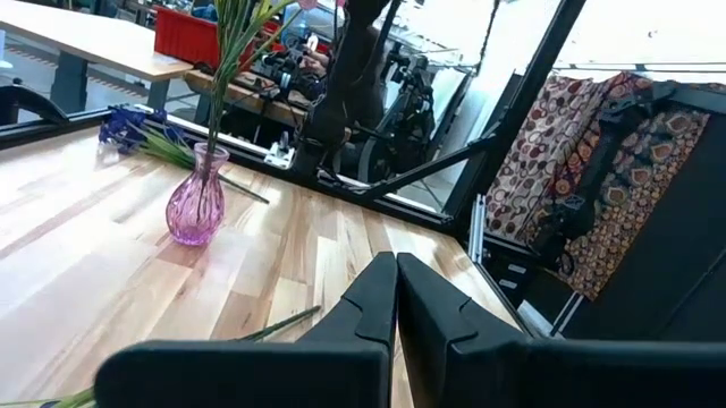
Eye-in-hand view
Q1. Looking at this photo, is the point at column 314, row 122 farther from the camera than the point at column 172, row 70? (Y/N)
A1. N

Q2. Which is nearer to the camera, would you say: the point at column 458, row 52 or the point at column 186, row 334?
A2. point at column 186, row 334

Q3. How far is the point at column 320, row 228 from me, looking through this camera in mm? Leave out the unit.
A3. 606

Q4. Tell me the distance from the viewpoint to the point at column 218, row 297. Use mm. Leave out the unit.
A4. 366

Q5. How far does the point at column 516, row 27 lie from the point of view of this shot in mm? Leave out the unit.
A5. 4058

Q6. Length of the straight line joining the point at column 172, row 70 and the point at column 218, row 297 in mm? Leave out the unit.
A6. 1597

